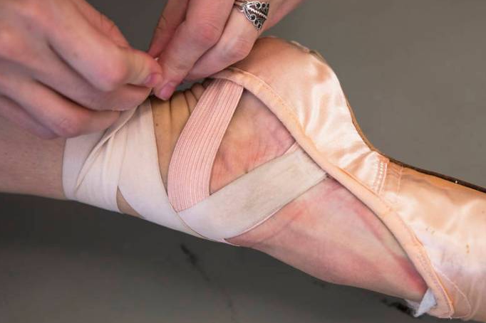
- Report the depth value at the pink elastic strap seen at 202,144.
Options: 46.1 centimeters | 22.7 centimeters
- 46.1 centimeters
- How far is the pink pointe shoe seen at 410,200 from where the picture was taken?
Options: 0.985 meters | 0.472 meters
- 0.472 meters
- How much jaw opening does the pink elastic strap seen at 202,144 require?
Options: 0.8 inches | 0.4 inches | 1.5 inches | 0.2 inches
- 0.8 inches
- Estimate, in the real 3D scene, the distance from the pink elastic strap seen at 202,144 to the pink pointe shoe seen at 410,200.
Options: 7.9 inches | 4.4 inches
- 4.4 inches
